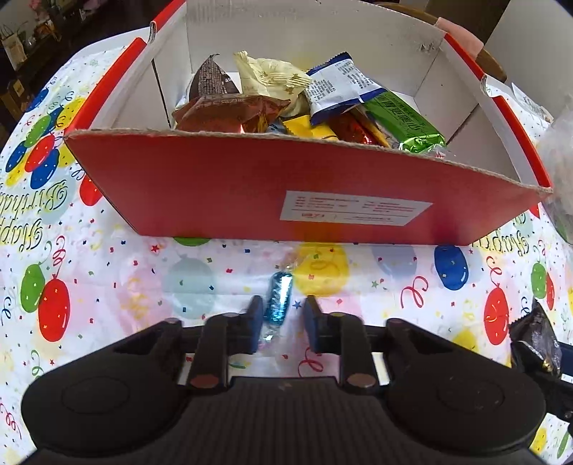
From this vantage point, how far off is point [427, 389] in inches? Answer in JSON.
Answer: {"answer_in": 2.0}
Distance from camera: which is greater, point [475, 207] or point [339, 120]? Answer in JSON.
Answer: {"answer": "point [339, 120]"}
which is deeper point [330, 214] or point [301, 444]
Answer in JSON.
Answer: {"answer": "point [330, 214]"}
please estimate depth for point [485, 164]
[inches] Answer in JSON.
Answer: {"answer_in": 6.8}
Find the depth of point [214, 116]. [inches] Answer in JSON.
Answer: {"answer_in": 5.4}
